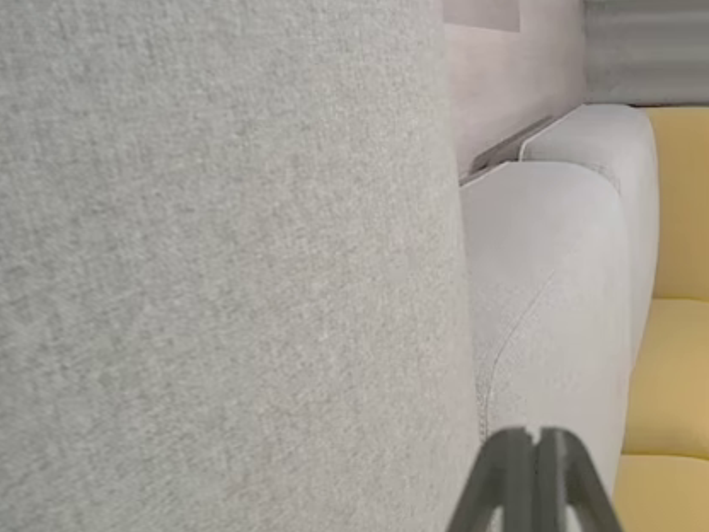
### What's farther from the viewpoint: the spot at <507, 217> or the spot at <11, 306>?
spot at <507, 217>

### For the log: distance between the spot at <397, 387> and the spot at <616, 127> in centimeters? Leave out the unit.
200.7

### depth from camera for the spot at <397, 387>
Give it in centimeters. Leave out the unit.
30.7

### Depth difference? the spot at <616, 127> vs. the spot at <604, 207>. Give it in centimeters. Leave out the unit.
79.3

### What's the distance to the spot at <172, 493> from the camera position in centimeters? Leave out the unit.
18.5

